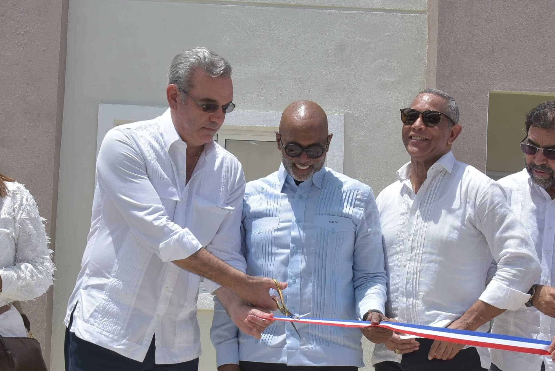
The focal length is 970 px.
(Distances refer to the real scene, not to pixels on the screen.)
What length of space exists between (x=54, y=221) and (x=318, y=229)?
394 cm

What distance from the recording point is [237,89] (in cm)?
798

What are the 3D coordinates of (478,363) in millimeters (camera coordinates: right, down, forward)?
(896, 792, 4258)

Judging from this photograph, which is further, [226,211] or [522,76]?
[522,76]

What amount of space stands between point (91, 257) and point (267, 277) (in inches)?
30.8

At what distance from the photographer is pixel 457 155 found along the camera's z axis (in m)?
7.58

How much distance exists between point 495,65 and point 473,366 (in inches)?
158

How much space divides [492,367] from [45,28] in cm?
476

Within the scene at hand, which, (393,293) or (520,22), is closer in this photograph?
(393,293)

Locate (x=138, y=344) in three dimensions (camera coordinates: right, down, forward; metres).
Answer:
(-0.59, 0.67, 4.06)

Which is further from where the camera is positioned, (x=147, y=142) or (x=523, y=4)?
(x=523, y=4)

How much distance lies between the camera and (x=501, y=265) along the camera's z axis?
422 centimetres

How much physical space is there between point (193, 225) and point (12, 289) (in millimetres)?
825

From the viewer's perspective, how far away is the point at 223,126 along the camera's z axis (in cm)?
798

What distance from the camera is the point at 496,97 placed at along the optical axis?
937 centimetres

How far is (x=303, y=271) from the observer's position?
4.27 m

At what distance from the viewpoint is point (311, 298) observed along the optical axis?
13.9 ft

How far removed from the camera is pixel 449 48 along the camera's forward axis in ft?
25.3

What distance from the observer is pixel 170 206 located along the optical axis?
4.18 metres

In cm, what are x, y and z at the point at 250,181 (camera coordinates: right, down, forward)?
(-20, -3, 719)

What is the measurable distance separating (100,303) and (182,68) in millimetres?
1060
